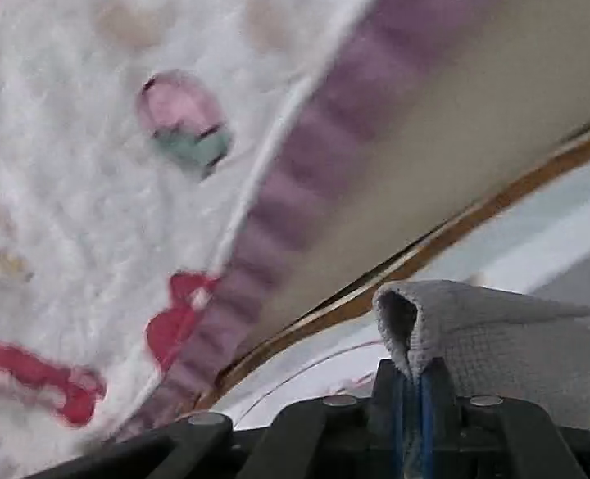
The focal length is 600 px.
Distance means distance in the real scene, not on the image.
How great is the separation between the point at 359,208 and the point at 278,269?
0.085 m

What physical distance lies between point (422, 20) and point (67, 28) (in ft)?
0.702

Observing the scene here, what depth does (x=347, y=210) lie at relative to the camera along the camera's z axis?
16.43 inches

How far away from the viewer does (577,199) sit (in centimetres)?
33.7

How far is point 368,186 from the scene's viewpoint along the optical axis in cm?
39.8

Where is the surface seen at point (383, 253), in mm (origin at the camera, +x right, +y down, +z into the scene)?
(66, 10, 455)

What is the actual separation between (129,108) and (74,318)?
11.11 inches

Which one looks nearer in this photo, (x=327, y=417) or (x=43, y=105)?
(x=327, y=417)

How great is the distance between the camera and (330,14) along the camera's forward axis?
0.978 ft

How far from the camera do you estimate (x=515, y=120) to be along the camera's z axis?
0.350 metres

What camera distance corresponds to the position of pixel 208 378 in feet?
1.973

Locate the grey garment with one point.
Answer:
(500, 333)

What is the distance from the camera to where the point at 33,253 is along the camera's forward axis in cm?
51.5

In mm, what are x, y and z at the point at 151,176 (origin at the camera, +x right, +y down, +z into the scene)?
(-102, -43, 419)

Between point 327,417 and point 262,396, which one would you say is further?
point 262,396

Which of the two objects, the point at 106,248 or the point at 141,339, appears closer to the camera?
the point at 106,248

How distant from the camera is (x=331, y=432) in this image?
0.321 feet

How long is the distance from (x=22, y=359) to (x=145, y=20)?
19.39 inches
